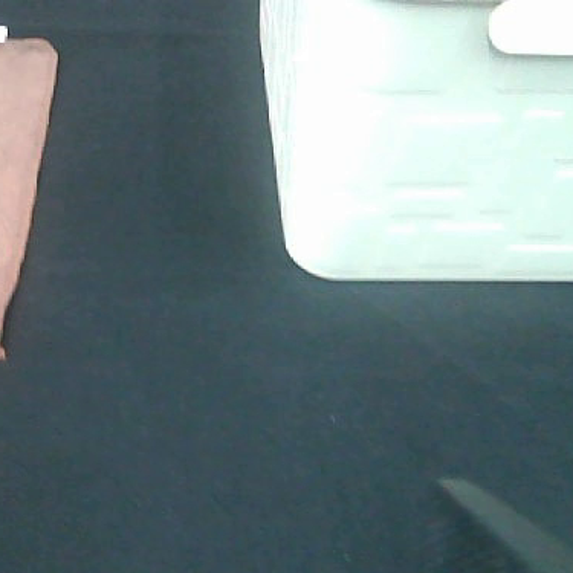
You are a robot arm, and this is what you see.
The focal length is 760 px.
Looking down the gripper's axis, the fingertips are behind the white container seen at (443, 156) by 0.256 metres.
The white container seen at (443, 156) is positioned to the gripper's right.
